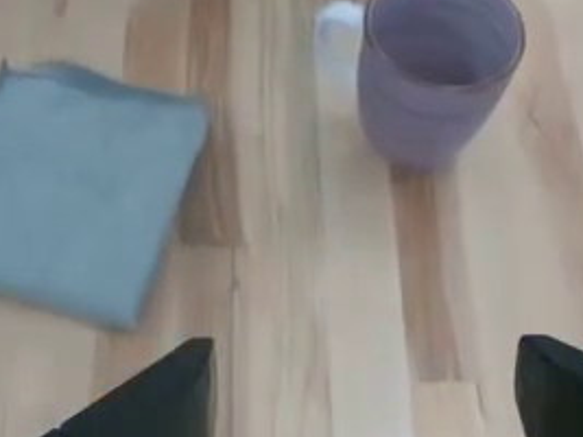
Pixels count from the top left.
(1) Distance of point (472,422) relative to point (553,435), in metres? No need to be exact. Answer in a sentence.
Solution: That's roughly 0.31 meters.
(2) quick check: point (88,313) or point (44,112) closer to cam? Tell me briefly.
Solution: Looks like point (88,313).
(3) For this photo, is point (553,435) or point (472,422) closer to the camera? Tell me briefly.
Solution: Point (553,435).
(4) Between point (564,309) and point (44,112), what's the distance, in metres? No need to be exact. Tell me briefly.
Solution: Around 0.34 meters, point to point.
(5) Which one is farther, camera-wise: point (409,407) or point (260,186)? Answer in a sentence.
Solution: Point (260,186) sits farther back.
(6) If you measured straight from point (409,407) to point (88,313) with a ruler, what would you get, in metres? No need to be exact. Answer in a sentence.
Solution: I get 0.18 meters.
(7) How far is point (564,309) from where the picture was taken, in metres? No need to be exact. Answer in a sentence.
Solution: The camera is 0.42 meters from point (564,309).
